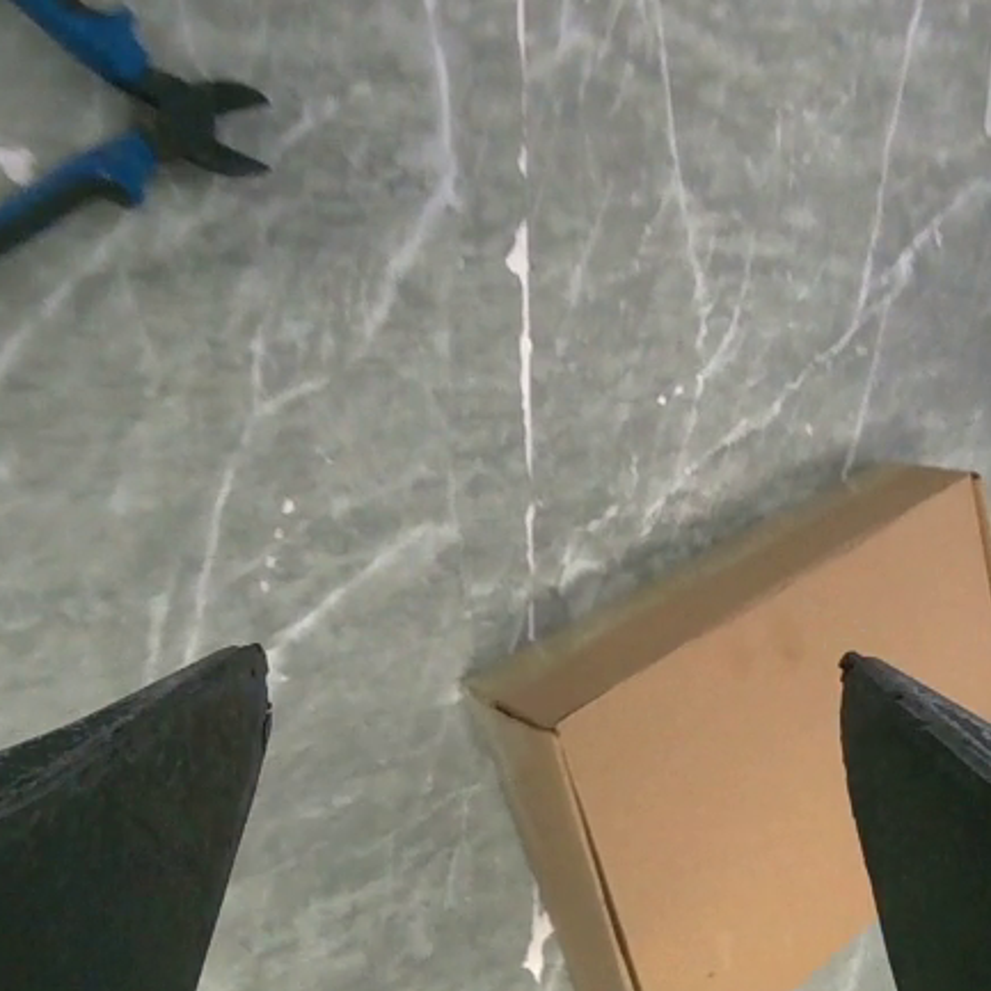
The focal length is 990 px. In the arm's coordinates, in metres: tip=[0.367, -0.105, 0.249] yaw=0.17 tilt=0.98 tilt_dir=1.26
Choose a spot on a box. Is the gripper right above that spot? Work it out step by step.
Box: pixel (662, 715)
Spot straight below the gripper: (195, 567)
Error right in the picture ≈ 0.157 m
Error up in the picture ≈ -0.058 m
Picture right, in the arm's axes = (cos(yaw), sin(yaw)) = (cos(0.17), sin(0.17)) = (0.986, 0.169)
Picture up, in the arm's axes = (-sin(yaw), cos(yaw)) = (-0.169, 0.986)
Move = error right × picture right + error up × picture up = 0.157 × (0.986, 0.169) + (-0.058) × (-0.169, 0.986) = (0.165, -0.031) m
Target = tip + move = (0.367, -0.105) + (0.165, -0.031) = (0.532, -0.136) m
Distance to move = √(0.165² + (-0.031)²) = 0.168 m
Lined up (within 0.02 m)? 0.168 ≥ 0.02, so no
